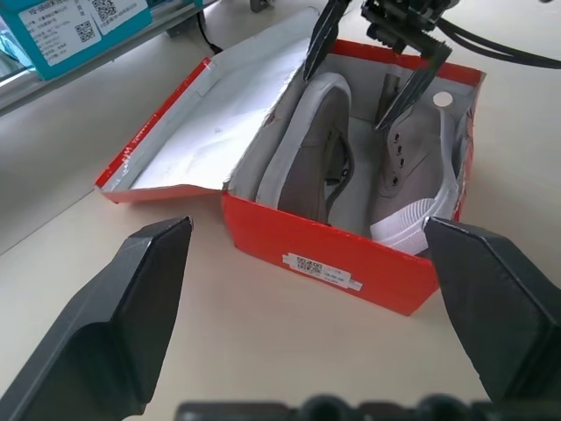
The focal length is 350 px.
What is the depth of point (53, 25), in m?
0.30
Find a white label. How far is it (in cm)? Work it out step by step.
Pixel: (312, 267)
Edge pixels: (283, 257), (361, 285)
Apparent size = sqrt((361 - 283)**2 + (285 - 257)**2) = 83 px
Real size ~ 6.1 cm
Depth = focal length * real size / apparent size = 350 * 6.1 / 83 = 25.7 cm
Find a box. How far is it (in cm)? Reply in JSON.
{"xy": [211, 140], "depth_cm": 26.8}
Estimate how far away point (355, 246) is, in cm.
20.8
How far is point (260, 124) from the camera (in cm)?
24.5
